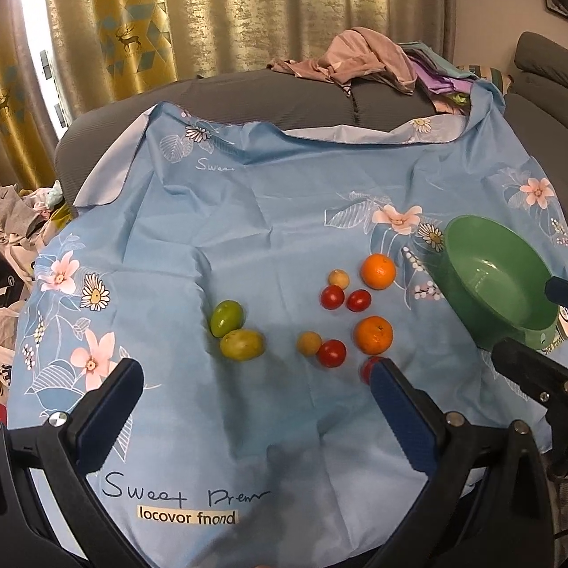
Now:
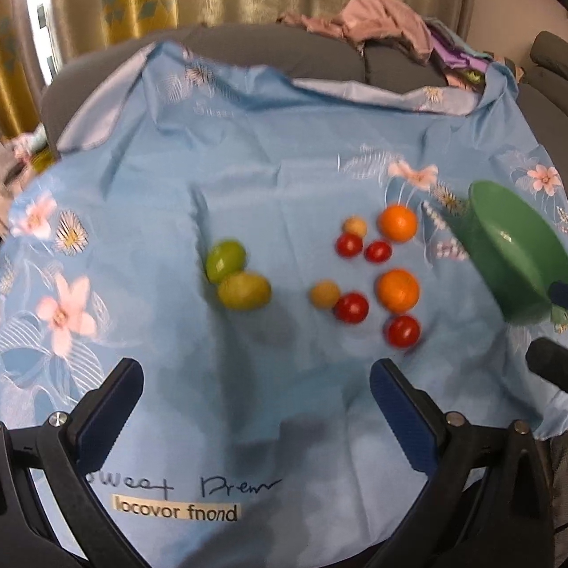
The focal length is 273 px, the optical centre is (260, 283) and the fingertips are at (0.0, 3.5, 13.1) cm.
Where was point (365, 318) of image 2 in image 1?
[343, 362]
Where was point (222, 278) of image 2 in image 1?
[224, 334]
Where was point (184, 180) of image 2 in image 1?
[189, 245]
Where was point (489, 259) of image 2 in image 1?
[462, 297]
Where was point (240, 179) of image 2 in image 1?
[238, 241]
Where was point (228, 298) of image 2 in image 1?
[228, 351]
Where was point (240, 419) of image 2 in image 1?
[238, 445]
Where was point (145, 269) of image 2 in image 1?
[159, 325]
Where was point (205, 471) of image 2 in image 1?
[211, 486]
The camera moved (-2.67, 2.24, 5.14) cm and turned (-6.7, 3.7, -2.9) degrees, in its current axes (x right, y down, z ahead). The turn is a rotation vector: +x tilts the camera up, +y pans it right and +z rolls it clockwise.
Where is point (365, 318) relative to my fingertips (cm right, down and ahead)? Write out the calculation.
Same point in image 1: (343, 362)
Lens distortion: small
Corrected for the turn = (343, 362) rotated by (6.7, -3.7, 2.9) degrees = (319, 331)
Shift in x = 319 - 365 = -46 px
Pixels from centre = 319 - 260 = 59 px
Depth = (focal length × move right - pixels from centre × move ahead) / shift = (273 × (-2.67) - 59 × 5.14) / (-46) = (-728.91 - 303.26) / (-46) = -1032.17 / (-46) = 22.4 cm
Right of the camera ≈ 9.1 cm
Down from the camera ≈ 3.0 cm
Offset = (right, down, depth) - fingertips = (9.1, 3.0, 22.4) - (0.0, 3.5, 13.1) = (9.1, -0.5, 9.3) cm
If I closed now, would that point be between the fingertips? no
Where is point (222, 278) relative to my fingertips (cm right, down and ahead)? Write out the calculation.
Same point in image 1: (224, 334)
Lens distortion: small
Corrected for the turn = (224, 334) rotated by (6.7, -3.7, 2.9) degrees = (205, 300)
Shift in y = 300 - 278 = 22 px
Pixels from centre = 300 - 283 = 17 px
Depth = (focal length × move down - pixels from centre × move ahead) / shift = (273 × 2.24 - 17 × 5.14) / 22 = (611.52 - 87.38) / 22 = 524.14 / 22 = 23.8 cm
Right of the camera = (x - centre x) × depth / focal length = (222 - 260) × 23.8 / 273 = -3.3 cm
Down from the camera = (y - centre y) × depth / focal length = (278 - 283) × 23.8 / 273 = -0.4 cm
Offset = (right, down, depth) - fingertips = (-3.3, -0.4, 23.8) - (0.0, 3.5, 13.1) = (-3.3, -3.9, 10.7) cm
If I closed now, would that point be between the fingertips? no
